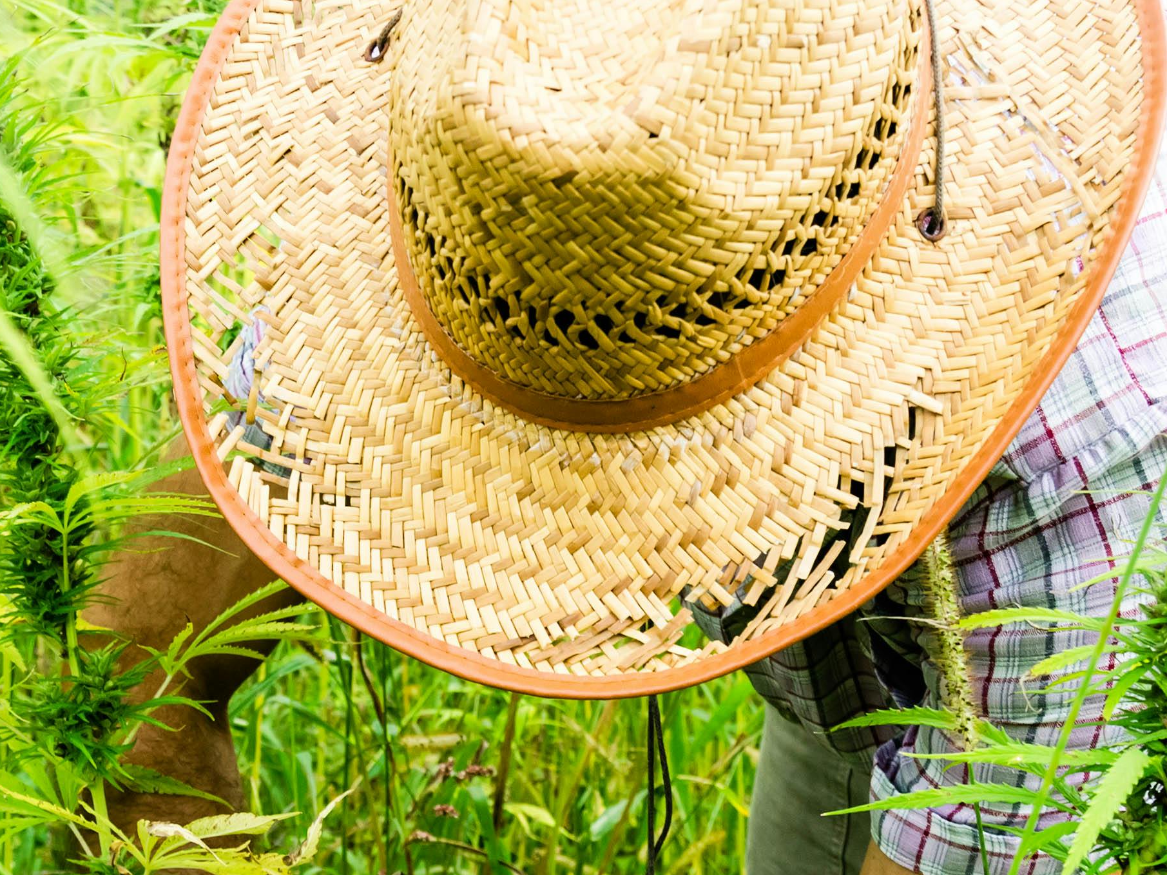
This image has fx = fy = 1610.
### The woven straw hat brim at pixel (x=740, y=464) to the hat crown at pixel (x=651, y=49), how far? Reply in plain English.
Close to 0.145 meters.

